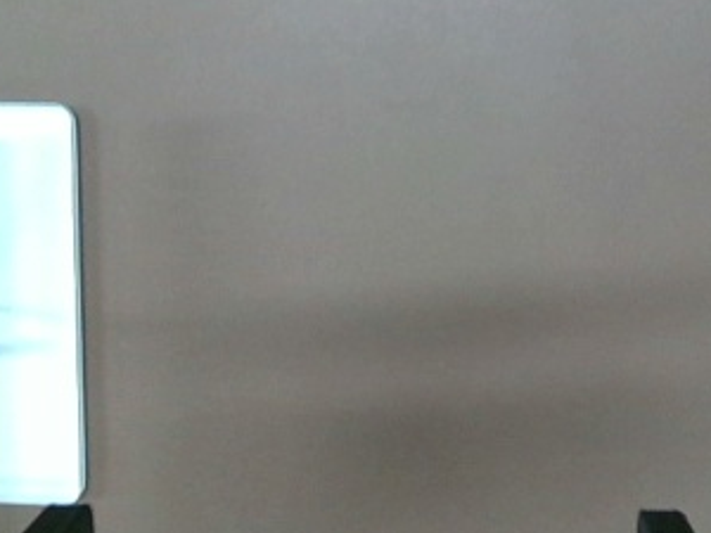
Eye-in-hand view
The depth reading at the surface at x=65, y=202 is 55 centimeters.
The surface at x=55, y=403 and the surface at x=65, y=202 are 12 centimeters apart.
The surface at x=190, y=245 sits 55 centimeters from the camera.
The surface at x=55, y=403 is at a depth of 57 centimeters.
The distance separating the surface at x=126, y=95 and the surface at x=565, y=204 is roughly 26 centimeters.
